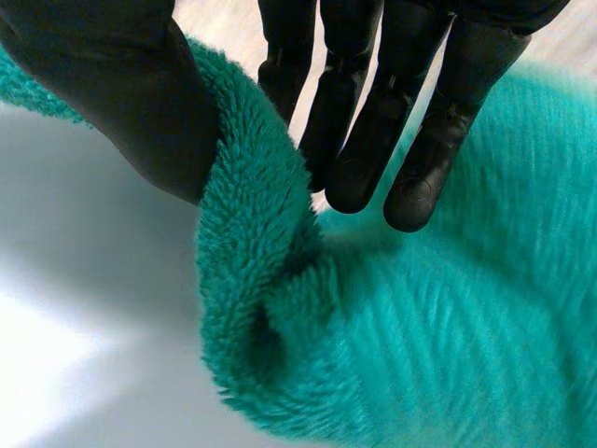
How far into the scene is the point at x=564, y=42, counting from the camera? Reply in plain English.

Around 49.8 centimeters.

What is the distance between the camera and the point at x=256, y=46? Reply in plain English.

71.9 centimeters.

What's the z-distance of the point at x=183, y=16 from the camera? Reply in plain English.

80.3 centimeters or so.

